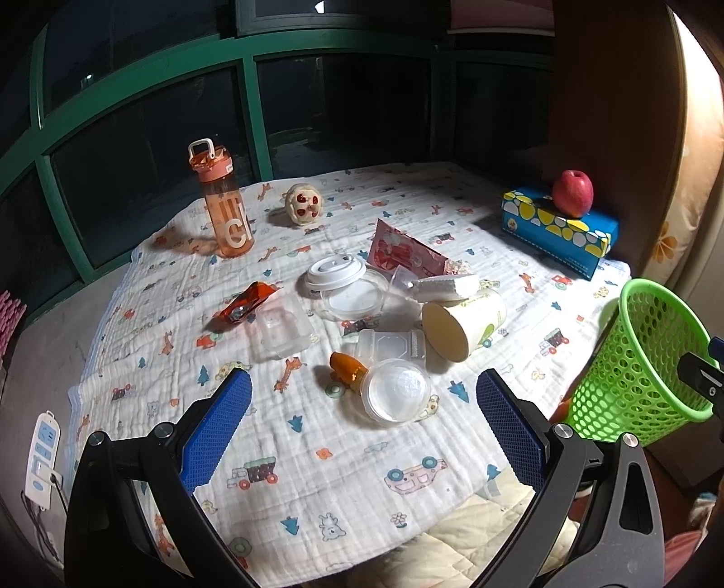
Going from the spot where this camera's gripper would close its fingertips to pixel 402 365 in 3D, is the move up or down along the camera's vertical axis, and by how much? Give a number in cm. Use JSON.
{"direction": "down", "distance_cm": 3.9}

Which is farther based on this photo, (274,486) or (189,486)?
(274,486)

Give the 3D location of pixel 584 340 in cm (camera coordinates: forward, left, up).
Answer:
(28.5, -29.6, -6.5)

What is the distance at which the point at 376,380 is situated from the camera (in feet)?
0.860

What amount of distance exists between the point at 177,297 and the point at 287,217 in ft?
1.027

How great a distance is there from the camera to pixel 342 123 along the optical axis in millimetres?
695

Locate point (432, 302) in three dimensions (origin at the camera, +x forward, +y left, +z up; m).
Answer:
(0.297, -0.074, -0.011)

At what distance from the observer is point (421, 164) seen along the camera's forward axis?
2.739ft

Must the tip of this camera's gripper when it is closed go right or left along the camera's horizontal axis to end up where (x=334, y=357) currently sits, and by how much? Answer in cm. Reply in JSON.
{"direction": "left", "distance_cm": 3.1}

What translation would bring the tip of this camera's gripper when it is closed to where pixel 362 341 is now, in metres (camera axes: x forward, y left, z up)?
(0.171, 0.002, -0.019)

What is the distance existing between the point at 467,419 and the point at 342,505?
0.472 feet

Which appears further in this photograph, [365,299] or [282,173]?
[282,173]

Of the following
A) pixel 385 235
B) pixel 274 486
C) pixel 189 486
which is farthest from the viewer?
pixel 385 235

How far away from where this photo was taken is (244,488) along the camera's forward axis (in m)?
0.197

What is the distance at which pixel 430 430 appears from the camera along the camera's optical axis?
0.783 ft

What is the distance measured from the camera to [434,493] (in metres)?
0.189

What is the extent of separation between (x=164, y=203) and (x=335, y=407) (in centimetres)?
68.0

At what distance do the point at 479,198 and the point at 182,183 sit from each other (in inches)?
30.51

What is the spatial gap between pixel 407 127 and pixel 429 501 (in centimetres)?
95.0

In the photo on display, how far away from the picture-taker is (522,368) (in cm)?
27.6

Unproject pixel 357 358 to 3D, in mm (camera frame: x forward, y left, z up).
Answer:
(288, 7, -69)

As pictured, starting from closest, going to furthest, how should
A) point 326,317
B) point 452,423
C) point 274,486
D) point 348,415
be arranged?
point 274,486
point 452,423
point 348,415
point 326,317

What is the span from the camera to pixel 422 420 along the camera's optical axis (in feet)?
0.813

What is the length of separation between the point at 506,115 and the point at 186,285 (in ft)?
3.078

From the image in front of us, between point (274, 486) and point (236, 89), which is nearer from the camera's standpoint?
point (274, 486)

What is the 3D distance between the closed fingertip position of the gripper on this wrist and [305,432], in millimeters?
166

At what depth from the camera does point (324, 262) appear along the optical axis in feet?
1.404
